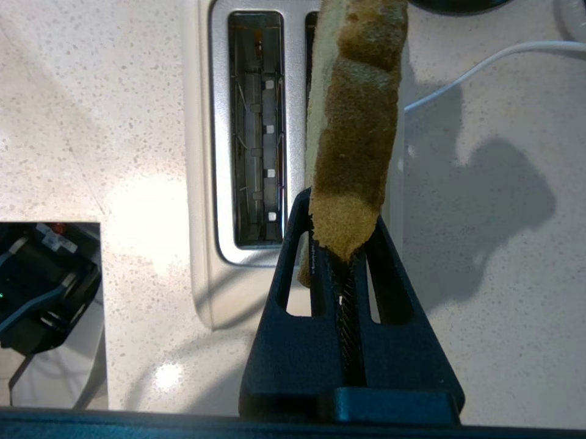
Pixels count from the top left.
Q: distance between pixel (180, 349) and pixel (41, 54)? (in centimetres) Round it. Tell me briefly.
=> The distance from pixel (180, 349) to pixel (41, 54) is 31 centimetres.
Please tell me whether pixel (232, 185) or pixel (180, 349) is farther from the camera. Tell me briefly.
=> From the camera's viewpoint, the farther of pixel (232, 185) and pixel (180, 349) is pixel (180, 349).
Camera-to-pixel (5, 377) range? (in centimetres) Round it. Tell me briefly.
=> The estimated depth of pixel (5, 377) from the camera is 120 centimetres.
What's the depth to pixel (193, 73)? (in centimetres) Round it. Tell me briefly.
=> The camera is separated from pixel (193, 73) by 20 centimetres.
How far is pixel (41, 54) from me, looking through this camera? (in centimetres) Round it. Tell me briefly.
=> Pixel (41, 54) is at a depth of 36 centimetres.
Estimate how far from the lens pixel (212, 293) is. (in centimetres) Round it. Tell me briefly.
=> From the lens, pixel (212, 293) is about 22 centimetres away.
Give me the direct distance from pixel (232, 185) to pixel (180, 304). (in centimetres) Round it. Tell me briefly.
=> As the crow flies, pixel (232, 185) to pixel (180, 304) is 22 centimetres.
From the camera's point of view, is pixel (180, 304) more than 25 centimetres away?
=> Yep.
